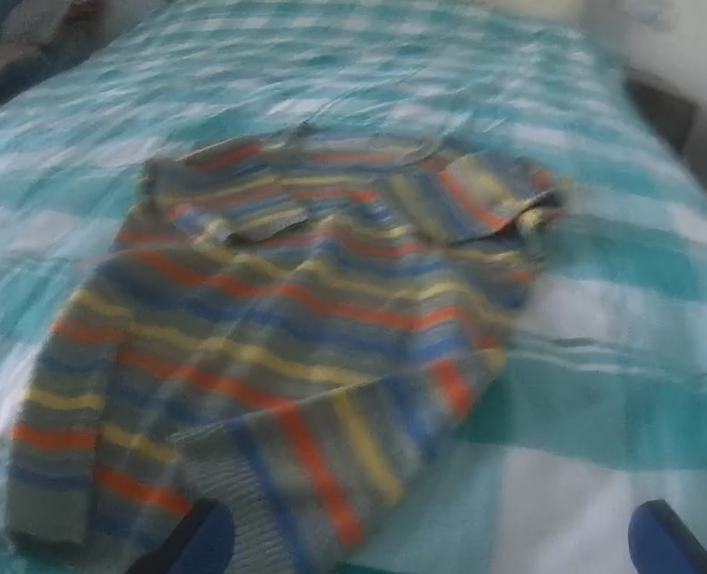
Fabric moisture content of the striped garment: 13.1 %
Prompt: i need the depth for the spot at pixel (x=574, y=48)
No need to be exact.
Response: 1.22 m

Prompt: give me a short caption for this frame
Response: Striped sweater on a checked bed

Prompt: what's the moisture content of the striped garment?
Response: 13.1 %

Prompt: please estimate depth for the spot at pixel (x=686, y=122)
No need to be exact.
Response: 1.30 m

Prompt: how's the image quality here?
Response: It's soft and blurry with dull, fairly dim lighting.

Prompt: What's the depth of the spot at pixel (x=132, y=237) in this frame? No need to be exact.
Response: 0.39 m

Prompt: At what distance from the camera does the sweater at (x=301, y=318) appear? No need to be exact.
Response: 0.29 m

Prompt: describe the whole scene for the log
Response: A long-sleeved knit top with grey, blue, orange and yellow stripes lies rumpled on a bed, with part of its hem folded over. The bed has a teal and white checked cover. Two dark blue gripper tips show at the bottom edge of the frame.

